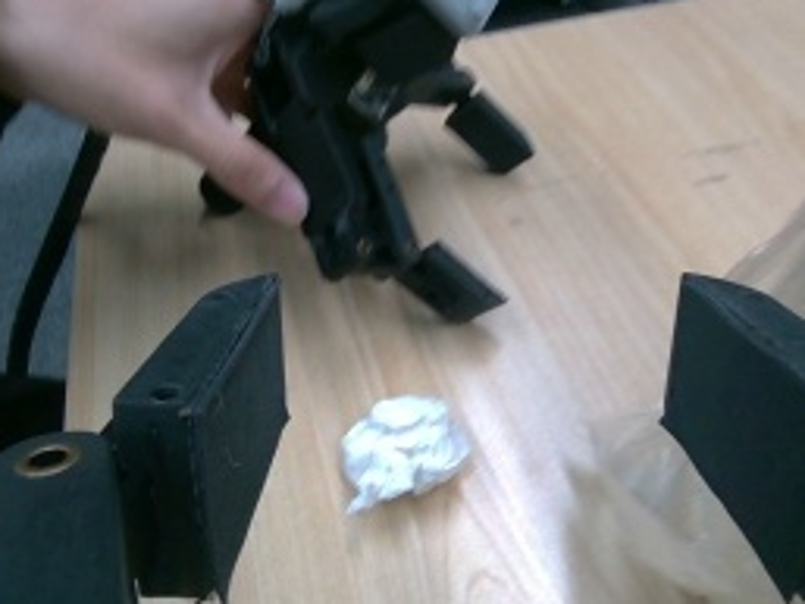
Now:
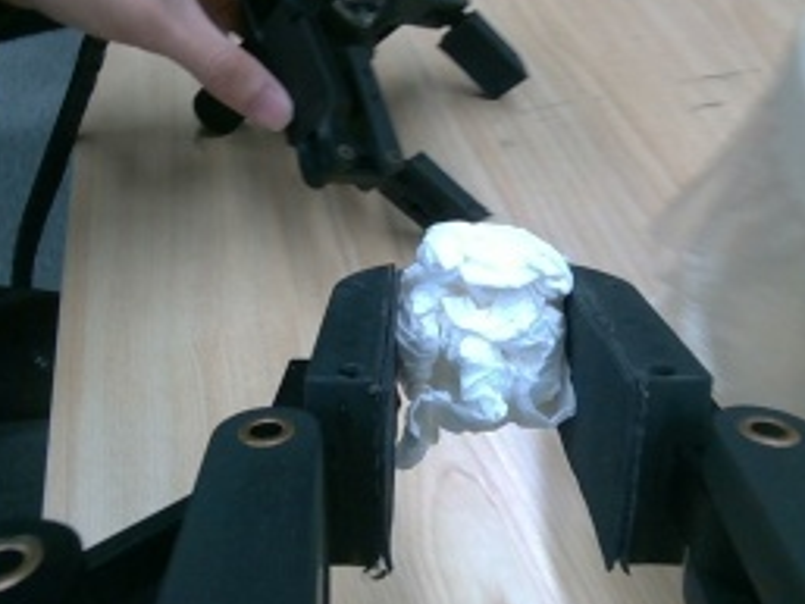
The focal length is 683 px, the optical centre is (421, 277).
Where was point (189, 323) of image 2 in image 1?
hidden
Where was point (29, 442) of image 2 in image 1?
hidden
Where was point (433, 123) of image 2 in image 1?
[441, 201]
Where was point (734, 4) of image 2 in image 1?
[730, 76]
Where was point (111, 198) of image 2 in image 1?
[116, 284]
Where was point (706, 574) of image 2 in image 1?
on the gripper
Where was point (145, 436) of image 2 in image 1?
hidden
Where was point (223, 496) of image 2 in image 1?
on the gripper
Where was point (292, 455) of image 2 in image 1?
on the gripper
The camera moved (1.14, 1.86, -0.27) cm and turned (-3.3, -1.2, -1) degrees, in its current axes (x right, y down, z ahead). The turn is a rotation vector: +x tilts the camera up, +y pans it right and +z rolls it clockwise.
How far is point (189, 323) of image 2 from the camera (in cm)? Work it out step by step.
Match in image 1: hidden, so can't triangulate
Depth by eye ≈ 25.7 cm
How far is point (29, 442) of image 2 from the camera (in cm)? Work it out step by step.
Match in image 1: hidden, so can't triangulate
Depth by eye ≈ 30.8 cm
